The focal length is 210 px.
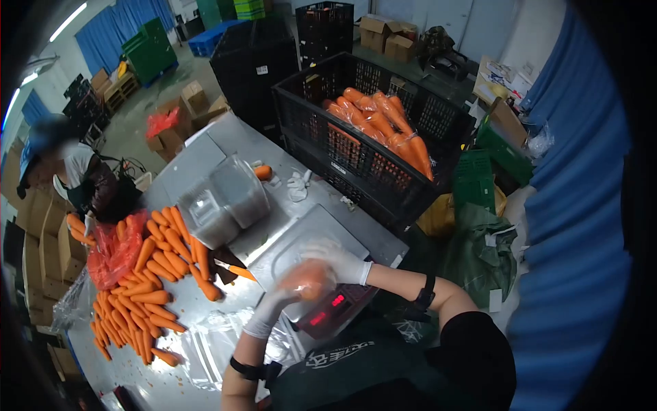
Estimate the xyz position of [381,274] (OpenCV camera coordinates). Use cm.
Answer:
(14.2, 15.9, 43.1)

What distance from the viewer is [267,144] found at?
888 millimetres

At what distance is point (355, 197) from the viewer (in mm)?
752

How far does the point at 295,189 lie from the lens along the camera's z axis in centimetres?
77.9

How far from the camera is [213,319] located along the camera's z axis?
0.596 metres

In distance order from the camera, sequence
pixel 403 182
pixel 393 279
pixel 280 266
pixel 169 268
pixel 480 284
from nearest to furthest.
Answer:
pixel 393 279 → pixel 403 182 → pixel 280 266 → pixel 169 268 → pixel 480 284

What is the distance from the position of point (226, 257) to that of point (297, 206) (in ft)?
1.052

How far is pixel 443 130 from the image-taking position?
2.190 feet

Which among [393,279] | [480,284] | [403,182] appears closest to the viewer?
[393,279]

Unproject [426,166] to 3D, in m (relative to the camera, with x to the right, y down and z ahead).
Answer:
(0.373, -0.123, 0.642)

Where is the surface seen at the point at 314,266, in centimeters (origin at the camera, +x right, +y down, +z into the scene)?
(-0.6, 13.7, 43.5)

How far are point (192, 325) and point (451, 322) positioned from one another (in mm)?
805

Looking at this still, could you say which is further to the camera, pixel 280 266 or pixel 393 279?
pixel 280 266

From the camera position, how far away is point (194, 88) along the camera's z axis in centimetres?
210.6

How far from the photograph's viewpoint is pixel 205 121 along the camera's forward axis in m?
1.691

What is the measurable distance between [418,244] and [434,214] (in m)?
0.271

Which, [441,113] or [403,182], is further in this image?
[441,113]

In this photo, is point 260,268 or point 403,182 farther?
point 260,268

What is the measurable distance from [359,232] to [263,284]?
1.175 ft

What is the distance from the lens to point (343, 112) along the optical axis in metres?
0.776

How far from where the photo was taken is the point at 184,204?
605 mm

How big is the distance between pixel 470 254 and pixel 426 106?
0.826 meters

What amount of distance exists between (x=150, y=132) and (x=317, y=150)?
1.719m
